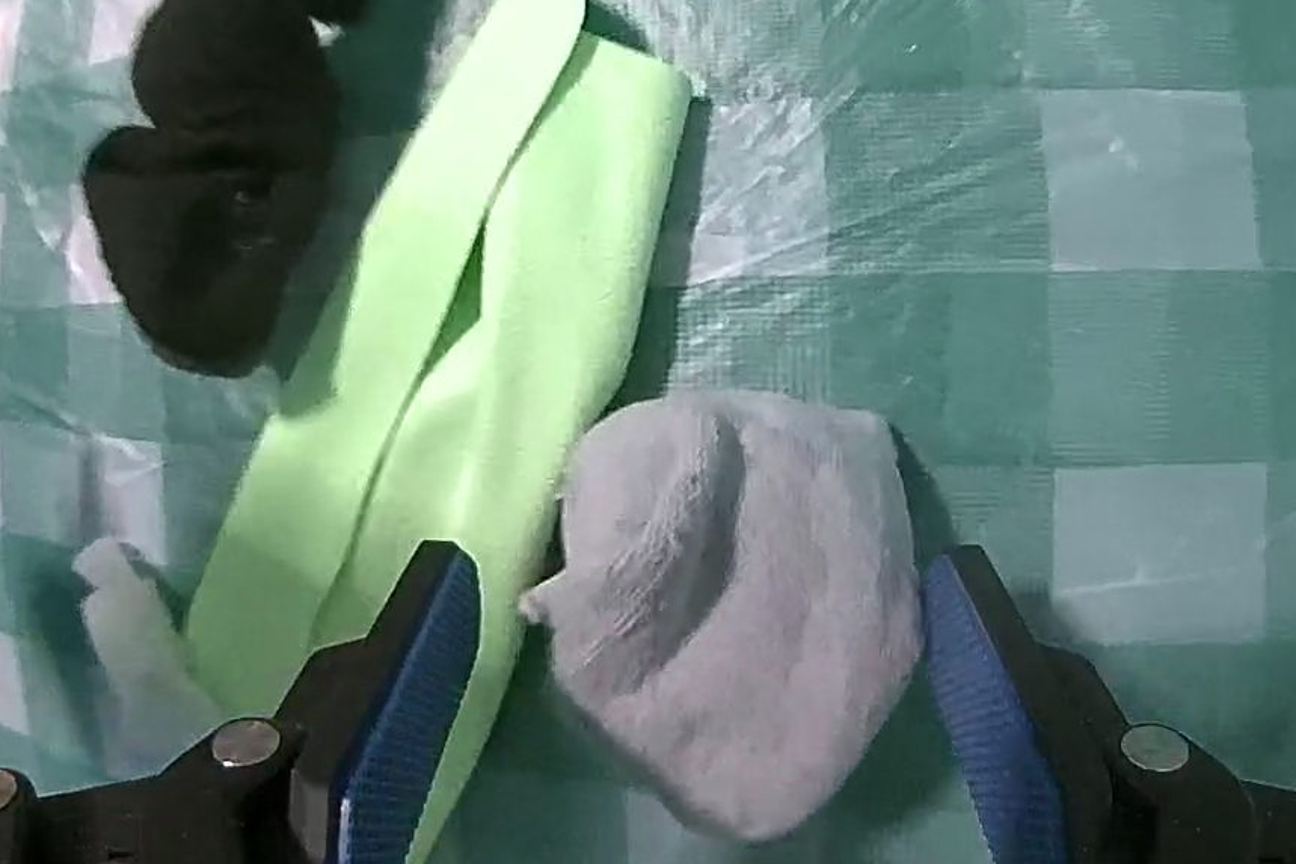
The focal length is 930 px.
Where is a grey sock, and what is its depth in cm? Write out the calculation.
Pixel: (730, 611)
Edge pixels: (564, 542), (913, 665)
Span in the image = √((913 - 564)² + (665 - 542)²) = 370 px
True span ≈ 4.6 cm
Distance from the camera = focal length × true span / span in the image = 930 × 4.6 / 370 = 11.6 cm
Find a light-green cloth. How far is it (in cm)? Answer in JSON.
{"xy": [471, 346], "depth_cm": 14.6}
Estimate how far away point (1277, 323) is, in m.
0.126
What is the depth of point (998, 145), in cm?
13.9
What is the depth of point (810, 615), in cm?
10.8
